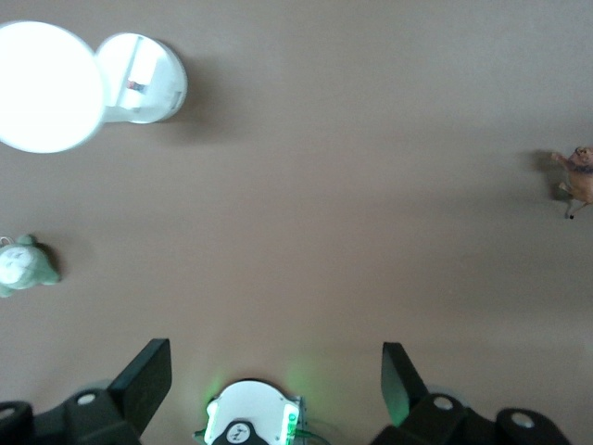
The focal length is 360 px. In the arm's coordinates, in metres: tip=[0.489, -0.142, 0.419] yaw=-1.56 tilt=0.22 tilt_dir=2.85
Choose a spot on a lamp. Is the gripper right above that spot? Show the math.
Lamp: at (62, 90)
Where the gripper would land: (310, 186)
Offset right in the image: about -0.218 m
Offset up in the image: about 0.134 m
Image right, in the arm's axes = (cos(yaw), sin(yaw)) = (cos(-1.56), sin(-1.56)) = (0.011, -1.000)
Image up, in the arm's axes = (-sin(yaw), cos(yaw)) = (1.000, 0.011)
Move = offset right * image right + offset up * image up = -0.218 * (0.011, -1.000) + 0.134 * (1.000, 0.011) = (0.132, 0.219) m
Target = tip + move = (0.489, -0.142) + (0.132, 0.219) = (0.621, 0.077) m
Distance to move = sqrt(0.132^2 + 0.219^2) = 0.256 m
Lined up (within 0.02 m)? 0.256 >= 0.02, so no
